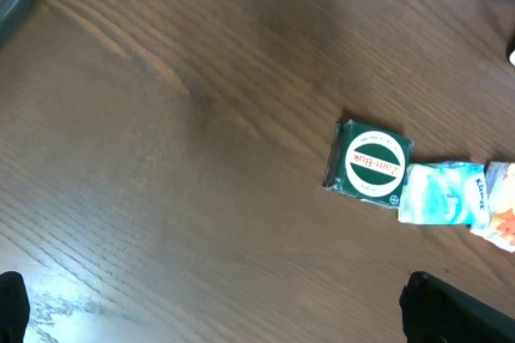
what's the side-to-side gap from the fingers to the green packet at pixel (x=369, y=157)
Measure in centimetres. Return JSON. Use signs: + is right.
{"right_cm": 13.4}
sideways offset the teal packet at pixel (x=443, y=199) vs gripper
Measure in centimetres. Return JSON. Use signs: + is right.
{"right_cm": 20.0}
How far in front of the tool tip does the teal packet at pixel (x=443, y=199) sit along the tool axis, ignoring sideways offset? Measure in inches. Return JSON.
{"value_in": 8.4}
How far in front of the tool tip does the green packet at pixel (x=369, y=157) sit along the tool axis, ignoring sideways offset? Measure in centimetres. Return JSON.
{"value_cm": 22.6}
